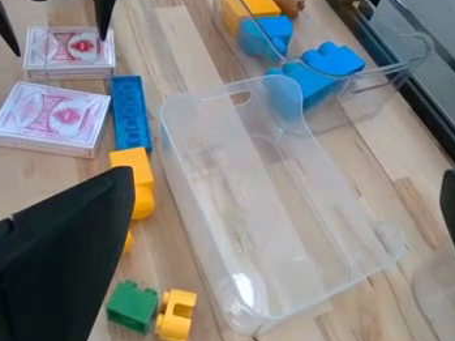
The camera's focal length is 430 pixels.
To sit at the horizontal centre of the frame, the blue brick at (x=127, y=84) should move right.
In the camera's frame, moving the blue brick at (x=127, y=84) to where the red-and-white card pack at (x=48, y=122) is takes 5.7 cm left, 3.9 cm down and 5.7 cm back.
